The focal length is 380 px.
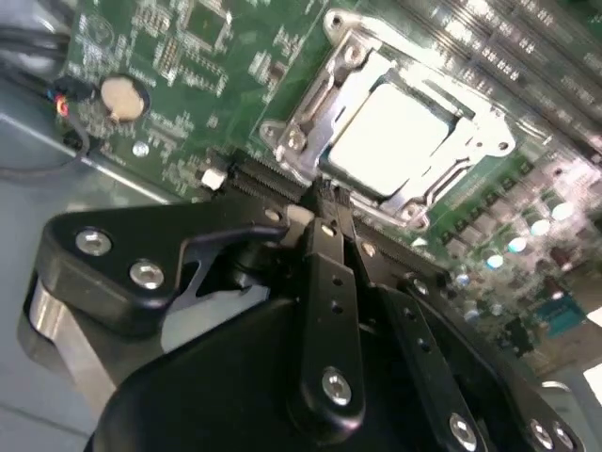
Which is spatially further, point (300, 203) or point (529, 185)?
point (529, 185)

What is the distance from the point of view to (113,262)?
0.225 feet

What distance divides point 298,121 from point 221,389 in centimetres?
13.2

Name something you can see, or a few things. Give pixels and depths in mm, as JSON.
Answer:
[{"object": "cpu cover", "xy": [315, 123], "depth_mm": 169}]

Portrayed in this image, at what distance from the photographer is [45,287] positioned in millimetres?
68

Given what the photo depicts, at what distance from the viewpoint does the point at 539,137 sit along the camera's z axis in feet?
0.547

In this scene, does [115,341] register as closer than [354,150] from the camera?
Yes

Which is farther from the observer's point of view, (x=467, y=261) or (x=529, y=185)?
(x=467, y=261)

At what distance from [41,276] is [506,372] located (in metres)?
0.106

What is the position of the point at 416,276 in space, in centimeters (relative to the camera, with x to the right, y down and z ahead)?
(3.9, 1.7, 12.3)

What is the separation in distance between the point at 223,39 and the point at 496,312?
0.721 feet

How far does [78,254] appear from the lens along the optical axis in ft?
0.216

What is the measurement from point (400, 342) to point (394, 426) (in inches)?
0.72

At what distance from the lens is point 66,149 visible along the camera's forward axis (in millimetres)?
189

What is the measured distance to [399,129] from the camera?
164mm

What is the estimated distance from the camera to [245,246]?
0.345 feet

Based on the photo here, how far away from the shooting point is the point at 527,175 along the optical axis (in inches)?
6.84

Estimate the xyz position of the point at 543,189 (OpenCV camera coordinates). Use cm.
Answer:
(11.9, -1.7, 18.0)
